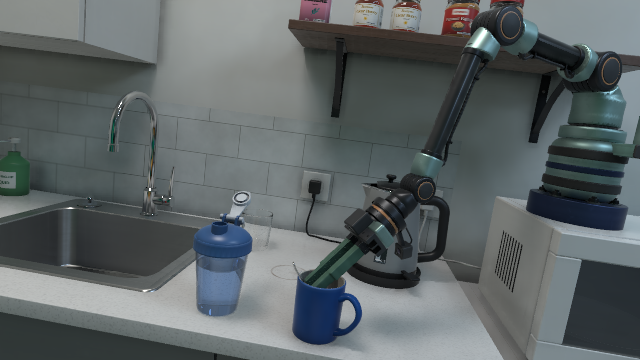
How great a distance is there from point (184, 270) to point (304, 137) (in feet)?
1.73

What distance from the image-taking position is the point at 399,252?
689 millimetres

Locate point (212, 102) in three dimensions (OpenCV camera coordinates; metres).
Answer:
(-0.326, -0.235, 1.193)

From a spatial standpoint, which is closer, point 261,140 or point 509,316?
point 509,316

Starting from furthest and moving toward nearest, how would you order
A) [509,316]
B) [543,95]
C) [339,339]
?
1. [543,95]
2. [509,316]
3. [339,339]

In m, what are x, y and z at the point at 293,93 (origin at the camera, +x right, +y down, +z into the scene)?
(-0.078, -0.255, 1.162)

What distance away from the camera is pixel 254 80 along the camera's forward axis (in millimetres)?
1170

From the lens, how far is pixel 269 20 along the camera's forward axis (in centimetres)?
114.1

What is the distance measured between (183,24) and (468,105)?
86.6 cm

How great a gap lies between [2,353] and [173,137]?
689mm

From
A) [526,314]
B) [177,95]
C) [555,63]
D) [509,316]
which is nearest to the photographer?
[555,63]

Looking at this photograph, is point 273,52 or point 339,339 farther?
point 273,52

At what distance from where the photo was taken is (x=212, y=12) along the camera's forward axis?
115.7cm

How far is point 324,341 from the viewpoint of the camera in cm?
61.5

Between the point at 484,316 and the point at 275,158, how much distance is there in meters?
0.70

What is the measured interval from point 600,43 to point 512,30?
609 mm

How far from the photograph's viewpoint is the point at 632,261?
0.68 meters

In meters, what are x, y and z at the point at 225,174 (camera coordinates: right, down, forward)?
(-0.292, -0.017, 1.217)

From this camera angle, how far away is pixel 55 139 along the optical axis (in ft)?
4.16

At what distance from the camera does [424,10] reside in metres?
1.09

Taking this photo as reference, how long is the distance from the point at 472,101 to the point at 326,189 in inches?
19.10

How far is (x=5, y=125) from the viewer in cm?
128.0
